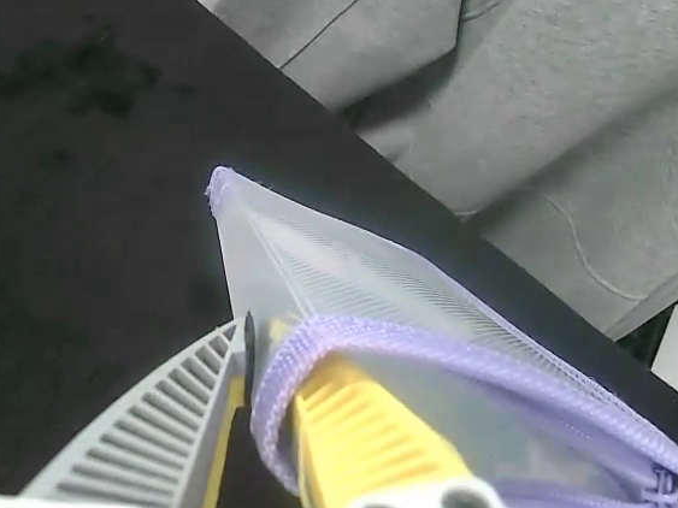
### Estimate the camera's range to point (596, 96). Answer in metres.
Maybe 0.499 m.

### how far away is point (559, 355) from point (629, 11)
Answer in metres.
Around 0.279 m.

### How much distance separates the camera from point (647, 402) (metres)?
Roughly 0.401 m from the viewpoint.

